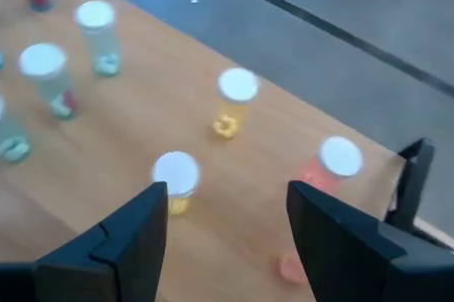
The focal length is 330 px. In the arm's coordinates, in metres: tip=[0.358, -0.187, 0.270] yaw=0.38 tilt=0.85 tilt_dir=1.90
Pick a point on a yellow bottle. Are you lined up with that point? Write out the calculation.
Yellow bottle: pixel (175, 180)
Where the gripper would land if lowered vertically: (205, 256)
Offset right in the picture ≈ -0.021 m
Offset up in the picture ≈ 0.031 m
Picture right, in the arm's axes = (cos(yaw), sin(yaw)) = (cos(0.38), sin(0.38)) = (0.929, 0.371)
Picture up, in the arm's axes = (-sin(yaw), cos(yaw)) = (-0.371, 0.929)
Move = offset right · picture right + offset up · picture up = -0.021 · (0.929, 0.371) + 0.031 · (-0.371, 0.929) = (-0.031, 0.021) m
Target = tip + move = (0.358, -0.187) + (-0.031, 0.021) = (0.327, -0.166) m
Distance to move = √((-0.031)² + 0.021²) = 0.037 m
Lined up (within 0.02 m)? 0.037 ≥ 0.02, so no
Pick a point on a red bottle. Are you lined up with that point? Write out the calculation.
Red bottle: pixel (331, 163)
Where the gripper would land if lowered vertically: (205, 256)
Offset right in the picture ≈ 0.073 m
Offset up in the picture ≈ 0.045 m
Picture right, in the arm's axes = (cos(yaw), sin(yaw)) = (cos(0.38), sin(0.38)) = (0.929, 0.371)
Picture up, in the arm's axes = (-sin(yaw), cos(yaw)) = (-0.371, 0.929)
Move = offset right · picture right + offset up · picture up = 0.073 · (0.929, 0.371) + 0.045 · (-0.371, 0.929) = (0.051, 0.069) m
Target = tip + move = (0.358, -0.187) + (0.051, 0.069) = (0.409, -0.118) m
Distance to move = √(0.051² + 0.069²) = 0.086 m
Lined up (within 0.02 m)? 0.086 ≥ 0.02, so no
